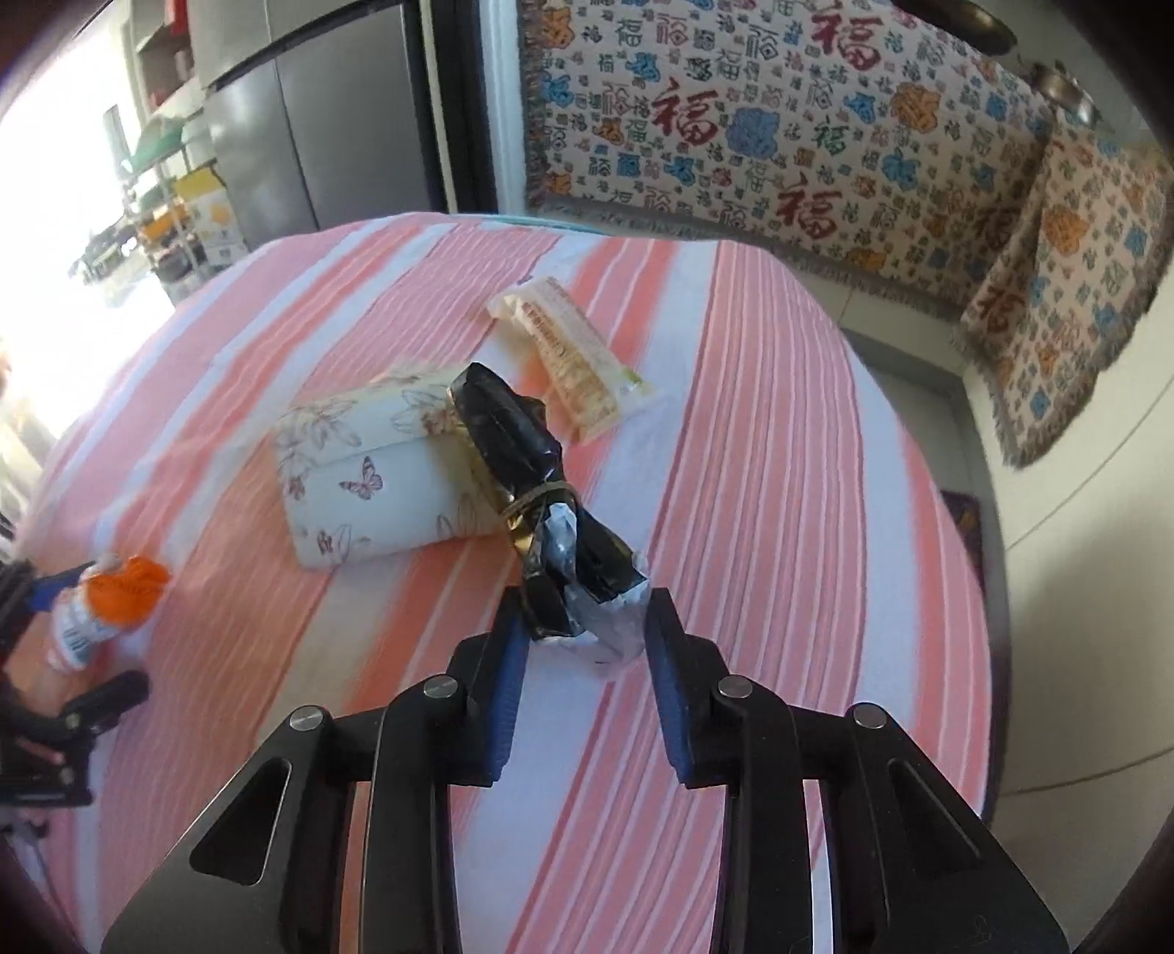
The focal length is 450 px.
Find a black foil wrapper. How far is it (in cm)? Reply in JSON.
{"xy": [585, 558], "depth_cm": 10.0}
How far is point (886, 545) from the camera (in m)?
0.14
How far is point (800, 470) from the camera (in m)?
0.16
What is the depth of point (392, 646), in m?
0.13
